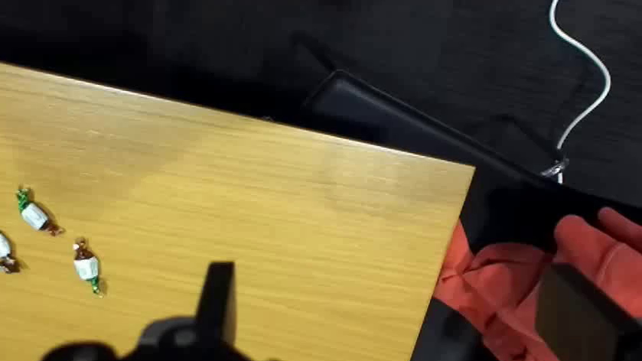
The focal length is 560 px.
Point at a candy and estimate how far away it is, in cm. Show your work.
Pixel: (32, 214)
Endpoints: (17, 194), (53, 236)
Apparent span = sqrt((53 - 17)**2 + (236 - 194)**2) = 55 px
Actual span ~ 5.2 cm
Depth = focal length * actual span / apparent span = 560 * 5.2 / 55 = 52.9 cm
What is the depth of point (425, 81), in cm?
128.4
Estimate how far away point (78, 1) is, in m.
1.219
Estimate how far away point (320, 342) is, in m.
0.604
